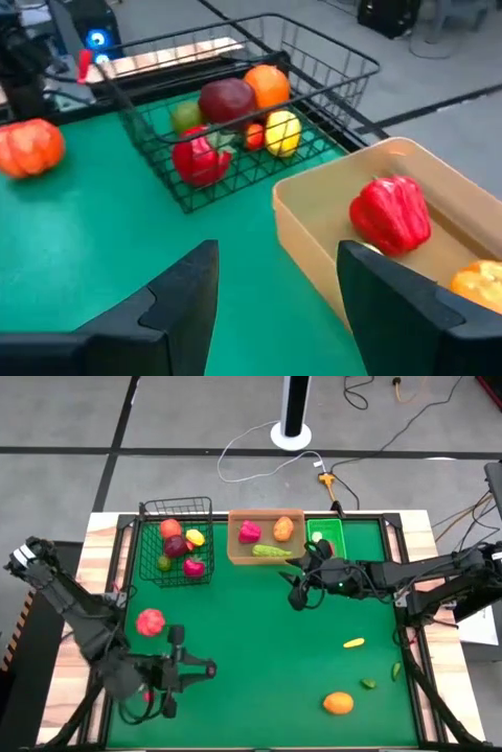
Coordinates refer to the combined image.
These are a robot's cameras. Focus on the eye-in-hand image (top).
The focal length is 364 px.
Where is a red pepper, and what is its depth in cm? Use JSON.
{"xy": [392, 214], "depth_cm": 34.2}
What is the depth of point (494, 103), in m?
2.295
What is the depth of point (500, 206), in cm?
34.2
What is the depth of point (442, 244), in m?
0.382
